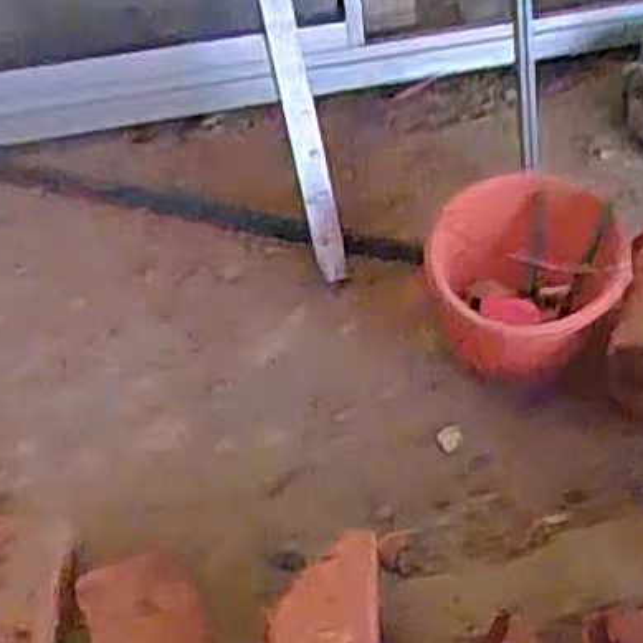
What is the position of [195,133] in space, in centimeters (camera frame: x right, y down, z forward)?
(-17.4, -26.1, 152.3)

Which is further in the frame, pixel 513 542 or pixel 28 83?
pixel 28 83

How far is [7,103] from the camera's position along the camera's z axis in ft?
4.715

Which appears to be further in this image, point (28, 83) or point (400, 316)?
point (28, 83)

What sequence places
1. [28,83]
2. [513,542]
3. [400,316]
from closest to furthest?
[513,542] → [400,316] → [28,83]

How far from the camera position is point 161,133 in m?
1.530

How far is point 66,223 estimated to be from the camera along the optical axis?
1.425m

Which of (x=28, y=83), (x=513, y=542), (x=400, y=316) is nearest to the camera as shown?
(x=513, y=542)

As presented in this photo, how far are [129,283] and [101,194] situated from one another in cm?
17.8

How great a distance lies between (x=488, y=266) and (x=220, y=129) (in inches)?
18.47

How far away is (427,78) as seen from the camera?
1609 mm

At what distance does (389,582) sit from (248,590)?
0.483 ft

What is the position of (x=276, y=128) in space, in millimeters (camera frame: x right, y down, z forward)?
(-60, -264, 1493)

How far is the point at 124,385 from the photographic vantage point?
1.240m

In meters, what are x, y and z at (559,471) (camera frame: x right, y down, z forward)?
(0.254, 0.161, 1.133)

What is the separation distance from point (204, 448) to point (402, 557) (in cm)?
25.4

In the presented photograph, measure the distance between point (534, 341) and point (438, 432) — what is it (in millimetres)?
144

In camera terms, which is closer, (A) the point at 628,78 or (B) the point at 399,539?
(B) the point at 399,539

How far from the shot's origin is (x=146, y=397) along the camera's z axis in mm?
1229

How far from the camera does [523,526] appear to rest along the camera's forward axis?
3.546ft

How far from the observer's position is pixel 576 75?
5.340 ft

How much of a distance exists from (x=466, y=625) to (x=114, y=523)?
36.7 centimetres

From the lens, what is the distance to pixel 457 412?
1186mm
